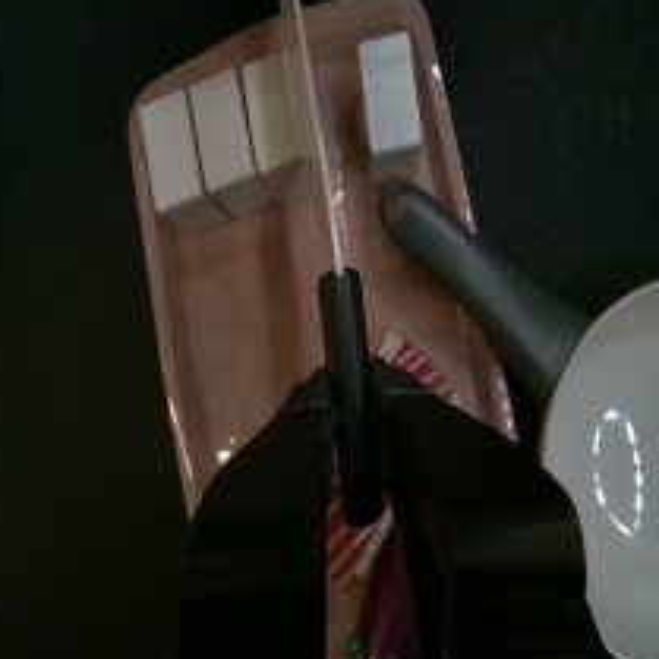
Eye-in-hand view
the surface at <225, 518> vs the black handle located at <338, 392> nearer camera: the surface at <225, 518>
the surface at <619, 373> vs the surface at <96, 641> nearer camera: the surface at <619, 373>
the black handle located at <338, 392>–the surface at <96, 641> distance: 19 centimetres
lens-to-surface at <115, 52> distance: 26 centimetres
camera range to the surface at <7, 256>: 26 centimetres
